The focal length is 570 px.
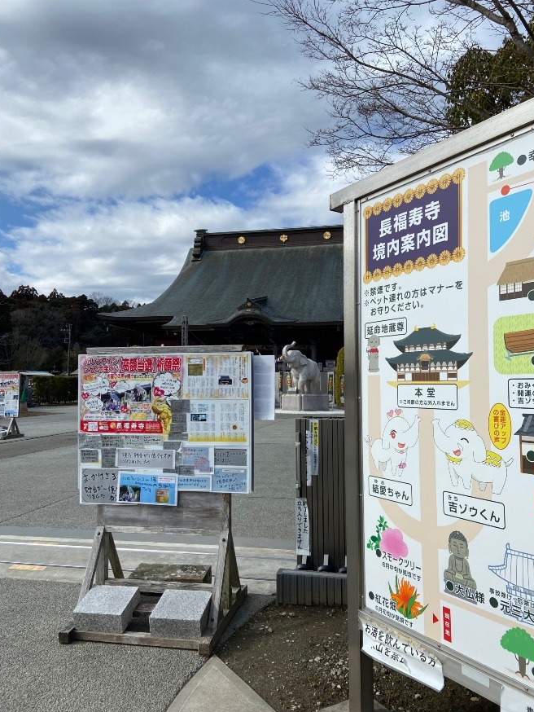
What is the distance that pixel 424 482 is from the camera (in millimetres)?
2107

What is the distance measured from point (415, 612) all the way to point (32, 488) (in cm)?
727

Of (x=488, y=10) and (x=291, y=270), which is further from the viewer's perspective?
(x=291, y=270)

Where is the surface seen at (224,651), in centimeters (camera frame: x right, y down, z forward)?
(-25, 170, 330)

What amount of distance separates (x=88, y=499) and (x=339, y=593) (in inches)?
70.4

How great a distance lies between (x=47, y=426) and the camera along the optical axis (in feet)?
60.7

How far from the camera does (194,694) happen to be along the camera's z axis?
2808 millimetres

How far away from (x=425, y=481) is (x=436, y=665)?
0.65m

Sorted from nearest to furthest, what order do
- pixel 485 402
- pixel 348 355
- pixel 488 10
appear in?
1. pixel 485 402
2. pixel 348 355
3. pixel 488 10

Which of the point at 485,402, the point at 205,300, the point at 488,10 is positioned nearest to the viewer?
the point at 485,402

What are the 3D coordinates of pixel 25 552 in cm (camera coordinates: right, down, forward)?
(-215, 175, 510)

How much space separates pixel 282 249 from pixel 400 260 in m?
32.8

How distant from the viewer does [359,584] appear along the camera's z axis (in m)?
2.42

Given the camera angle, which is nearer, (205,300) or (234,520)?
(234,520)

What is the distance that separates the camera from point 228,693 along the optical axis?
9.23ft

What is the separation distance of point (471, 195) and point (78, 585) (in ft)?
12.9

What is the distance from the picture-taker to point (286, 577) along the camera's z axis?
3876 mm

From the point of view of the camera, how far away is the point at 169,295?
32.7 metres

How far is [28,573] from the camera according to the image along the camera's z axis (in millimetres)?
4578

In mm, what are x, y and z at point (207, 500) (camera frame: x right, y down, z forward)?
(-389, 938, 3713)

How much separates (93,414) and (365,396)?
7.20 ft

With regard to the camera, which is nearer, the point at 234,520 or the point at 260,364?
the point at 260,364

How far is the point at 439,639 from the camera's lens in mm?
2060
